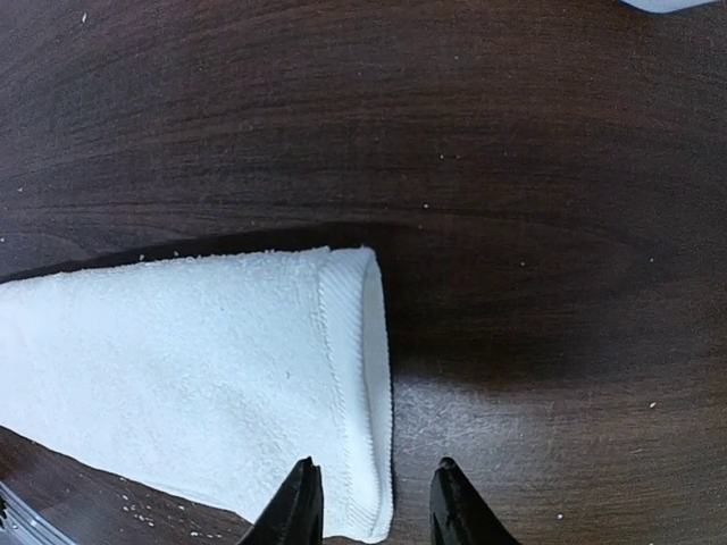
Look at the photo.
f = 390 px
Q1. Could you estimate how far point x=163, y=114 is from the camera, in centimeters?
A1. approximately 13.8 centimeters

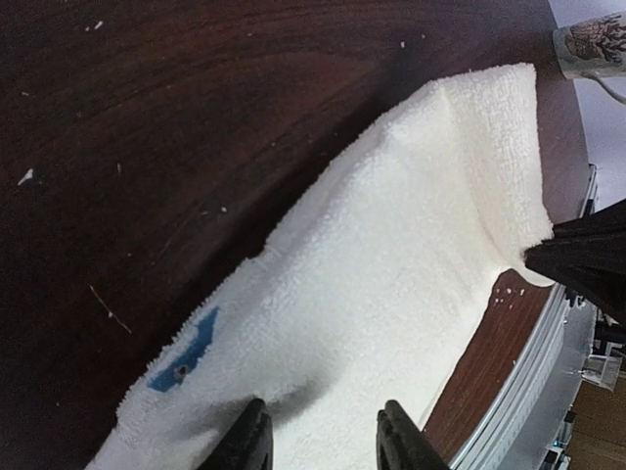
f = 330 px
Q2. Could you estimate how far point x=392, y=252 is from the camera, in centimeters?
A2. approximately 12.4 centimeters

